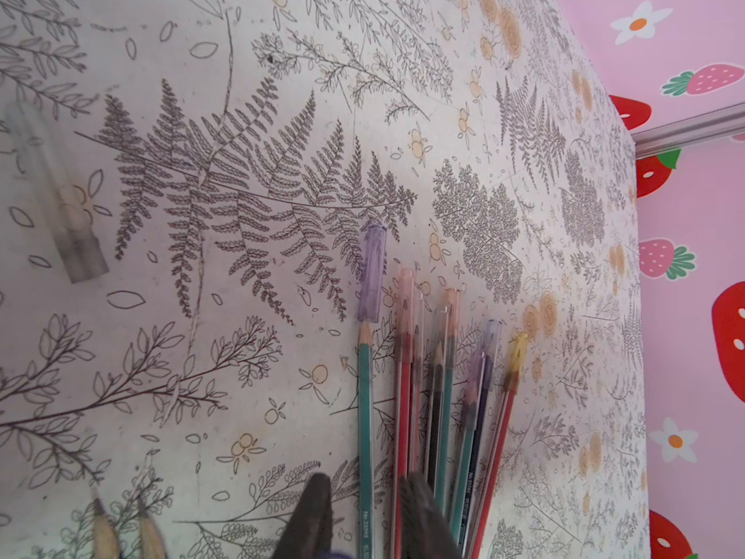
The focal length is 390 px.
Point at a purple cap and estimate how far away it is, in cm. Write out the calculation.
Location: (375, 232)
Edge pixels: (368, 321), (376, 224)
Apparent size = √((376 − 368)² + (321 − 224)²) = 97 px
Real size ≈ 4.5 cm
Depth = focal length × real size / apparent size = 390 × 4.5 / 97 = 18.1 cm
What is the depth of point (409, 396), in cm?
20.9
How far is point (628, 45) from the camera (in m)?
0.515
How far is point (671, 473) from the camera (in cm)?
58.9
